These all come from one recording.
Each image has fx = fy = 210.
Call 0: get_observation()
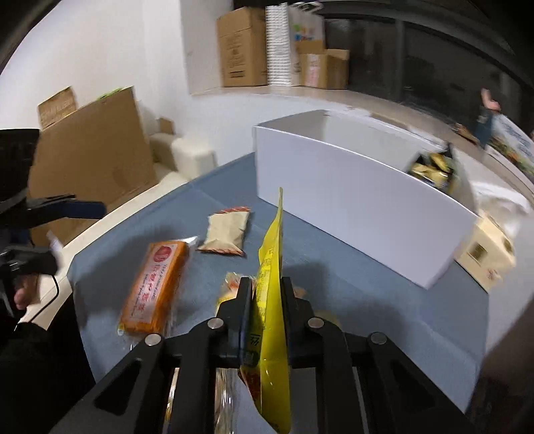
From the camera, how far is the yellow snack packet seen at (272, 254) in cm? 12.1cm
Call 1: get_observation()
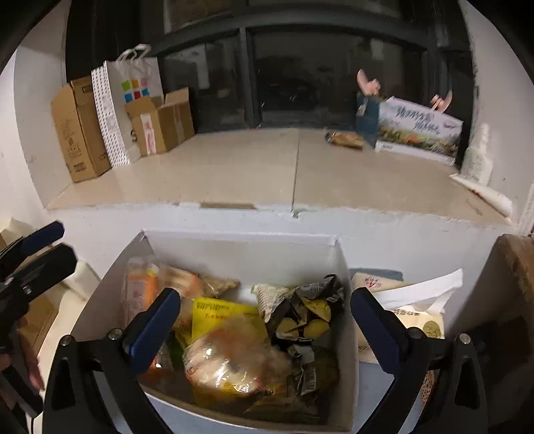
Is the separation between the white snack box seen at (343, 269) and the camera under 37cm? Yep
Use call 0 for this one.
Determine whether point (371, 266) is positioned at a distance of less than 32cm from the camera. Yep
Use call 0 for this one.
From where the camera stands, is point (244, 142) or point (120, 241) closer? Point (120, 241)
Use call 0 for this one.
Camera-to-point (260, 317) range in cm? 9.0cm
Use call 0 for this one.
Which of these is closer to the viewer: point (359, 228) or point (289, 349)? Point (289, 349)
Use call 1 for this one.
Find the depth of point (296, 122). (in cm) 68.6cm
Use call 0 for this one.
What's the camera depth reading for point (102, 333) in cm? 16.2cm
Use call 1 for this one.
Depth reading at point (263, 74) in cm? 58.9cm
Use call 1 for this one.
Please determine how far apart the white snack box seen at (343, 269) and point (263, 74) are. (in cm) 72.6cm
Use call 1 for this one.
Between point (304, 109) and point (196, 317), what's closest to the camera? Point (196, 317)
